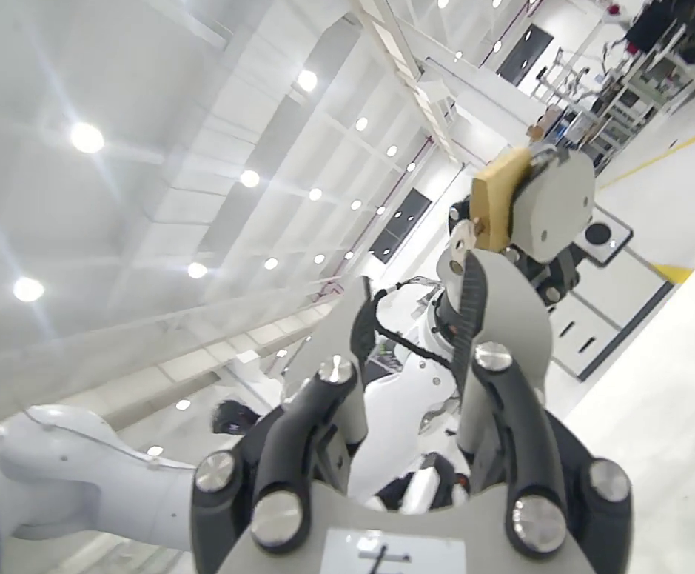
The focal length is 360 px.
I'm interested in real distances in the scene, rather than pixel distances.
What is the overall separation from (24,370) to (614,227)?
4946mm

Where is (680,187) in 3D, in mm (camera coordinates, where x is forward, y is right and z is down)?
(2448, 2726, -816)

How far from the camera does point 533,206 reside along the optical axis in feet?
0.463

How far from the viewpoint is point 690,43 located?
292.8 cm

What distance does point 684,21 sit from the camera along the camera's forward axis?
2844 millimetres

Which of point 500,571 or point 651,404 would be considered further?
point 651,404

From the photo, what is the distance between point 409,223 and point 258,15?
155.16 inches

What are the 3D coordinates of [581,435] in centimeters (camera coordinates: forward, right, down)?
(40.8, 29.6, 18.7)

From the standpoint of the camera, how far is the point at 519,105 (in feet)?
14.656

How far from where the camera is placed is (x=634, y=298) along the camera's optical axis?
1669mm

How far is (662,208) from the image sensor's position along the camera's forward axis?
2.524 metres

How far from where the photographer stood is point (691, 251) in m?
1.769

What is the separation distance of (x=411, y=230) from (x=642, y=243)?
3939mm

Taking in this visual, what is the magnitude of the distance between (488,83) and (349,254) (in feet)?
11.687

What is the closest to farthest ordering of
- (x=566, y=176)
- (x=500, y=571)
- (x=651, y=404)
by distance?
(x=500, y=571) → (x=566, y=176) → (x=651, y=404)

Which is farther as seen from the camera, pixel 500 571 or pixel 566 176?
pixel 566 176

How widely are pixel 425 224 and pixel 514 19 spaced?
378.6 centimetres

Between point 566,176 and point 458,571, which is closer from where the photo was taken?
point 458,571

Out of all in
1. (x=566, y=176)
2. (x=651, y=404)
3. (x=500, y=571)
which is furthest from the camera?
(x=651, y=404)

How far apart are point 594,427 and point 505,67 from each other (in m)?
7.016

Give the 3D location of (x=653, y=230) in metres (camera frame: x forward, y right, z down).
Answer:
(2.449, 2.447, -0.451)

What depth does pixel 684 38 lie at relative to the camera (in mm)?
2982

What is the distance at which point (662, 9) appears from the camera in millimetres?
3062
